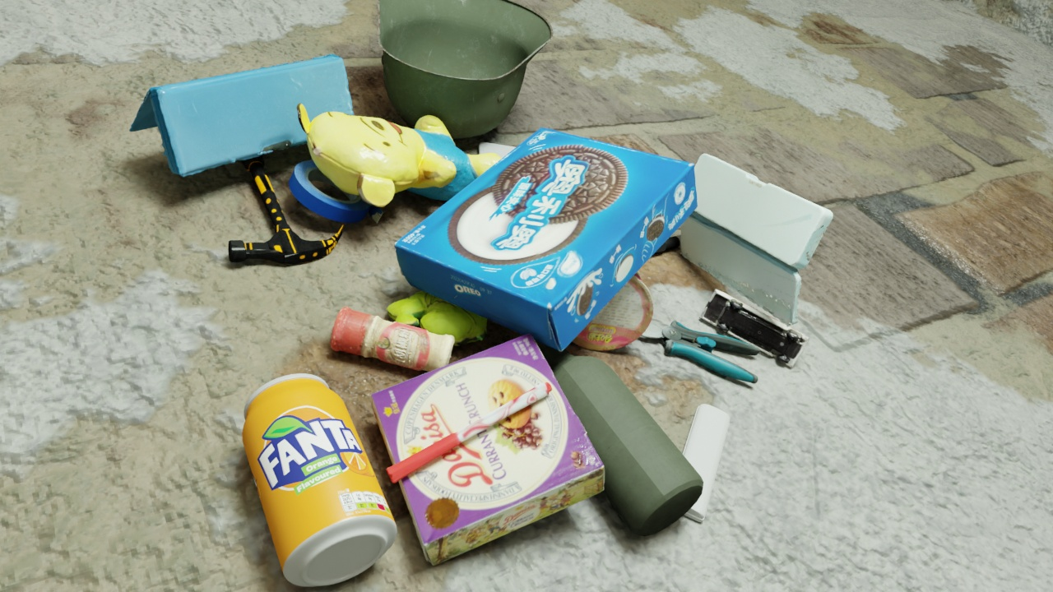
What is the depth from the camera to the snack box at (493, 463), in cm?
60.2
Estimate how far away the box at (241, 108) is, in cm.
84.5
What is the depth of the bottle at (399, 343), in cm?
68.9
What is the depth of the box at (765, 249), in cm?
83.1
